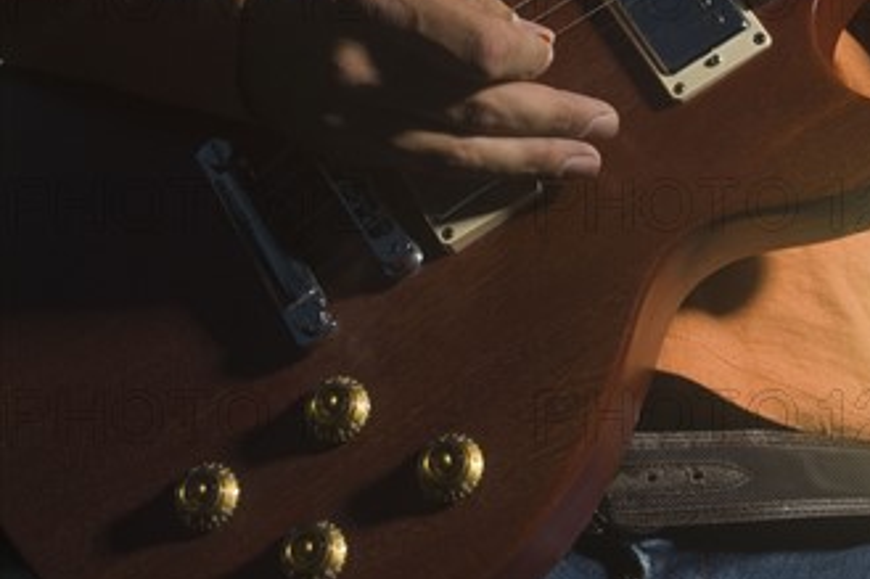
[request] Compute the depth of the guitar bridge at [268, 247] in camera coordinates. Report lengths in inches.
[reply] 41.2 inches
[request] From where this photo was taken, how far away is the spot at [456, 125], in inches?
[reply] 40.7 inches
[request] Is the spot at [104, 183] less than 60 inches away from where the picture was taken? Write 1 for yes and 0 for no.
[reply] 1
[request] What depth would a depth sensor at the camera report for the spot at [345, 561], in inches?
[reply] 38.8 inches
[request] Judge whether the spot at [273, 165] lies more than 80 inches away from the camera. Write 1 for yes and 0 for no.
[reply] 0
